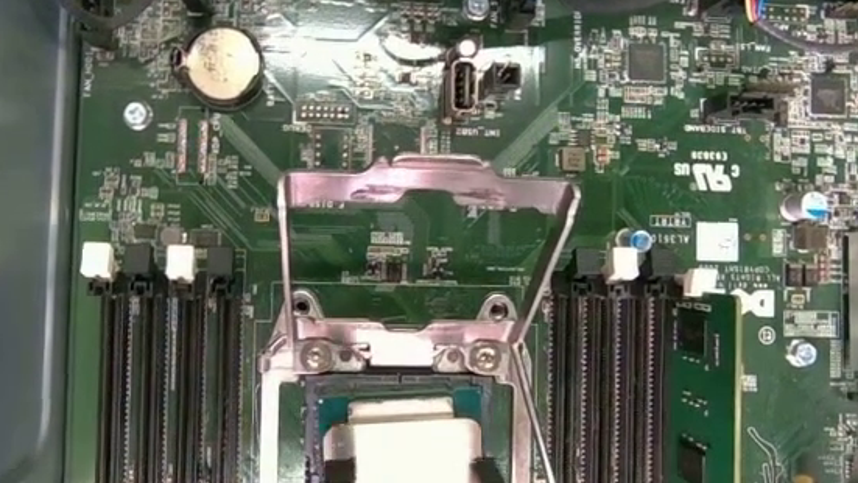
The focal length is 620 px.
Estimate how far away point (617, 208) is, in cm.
18.0
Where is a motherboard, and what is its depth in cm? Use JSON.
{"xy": [358, 155], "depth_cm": 17.5}
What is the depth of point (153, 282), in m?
0.159
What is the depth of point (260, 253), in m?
0.172
